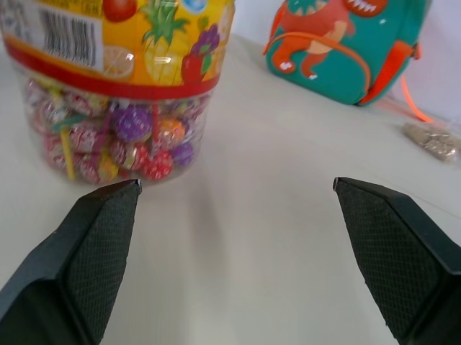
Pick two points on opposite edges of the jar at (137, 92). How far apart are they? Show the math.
True size ~ 11.7 cm
Edges: (23, 92), (212, 92)
Size in pixels = 212 - 23 = 189 px
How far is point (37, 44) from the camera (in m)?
0.14
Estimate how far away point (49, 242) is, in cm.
6.1
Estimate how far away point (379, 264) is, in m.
0.07
